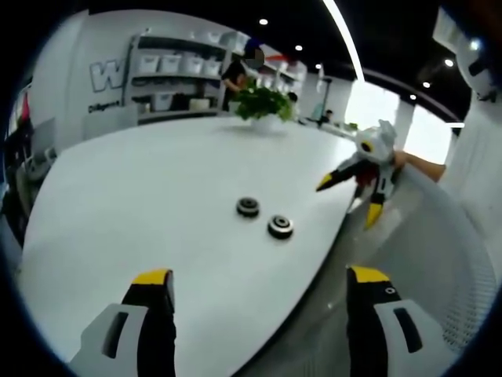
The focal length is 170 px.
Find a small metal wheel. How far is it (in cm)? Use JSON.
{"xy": [279, 227], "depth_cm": 26.5}
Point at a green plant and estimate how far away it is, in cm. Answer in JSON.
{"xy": [260, 102], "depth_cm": 79.9}
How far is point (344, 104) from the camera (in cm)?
402.5
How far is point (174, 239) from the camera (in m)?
0.226
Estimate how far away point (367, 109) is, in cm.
362.1
